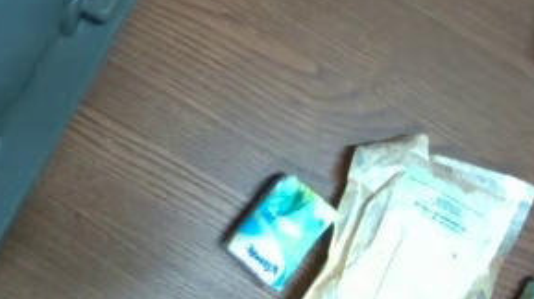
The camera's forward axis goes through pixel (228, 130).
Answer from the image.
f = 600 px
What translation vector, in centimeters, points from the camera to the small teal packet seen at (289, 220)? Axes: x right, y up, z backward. [4.5, -6.5, -44.0]
